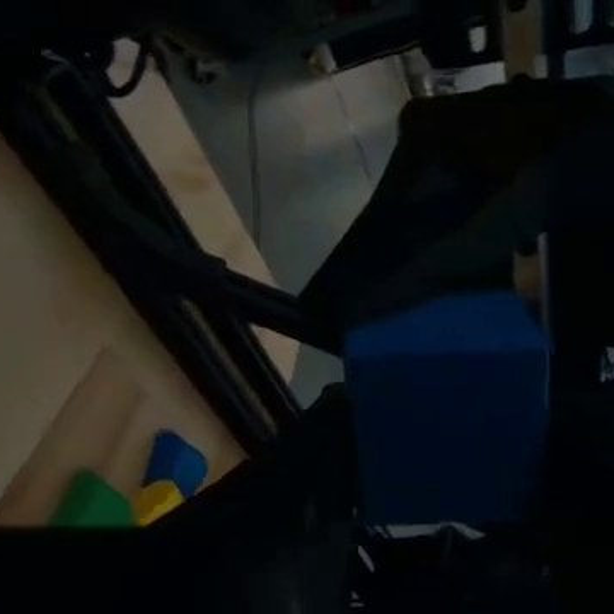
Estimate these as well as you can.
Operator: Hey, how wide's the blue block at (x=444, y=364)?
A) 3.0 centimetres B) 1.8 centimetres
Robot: A
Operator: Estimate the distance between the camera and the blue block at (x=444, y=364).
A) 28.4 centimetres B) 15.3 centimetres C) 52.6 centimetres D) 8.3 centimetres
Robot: D
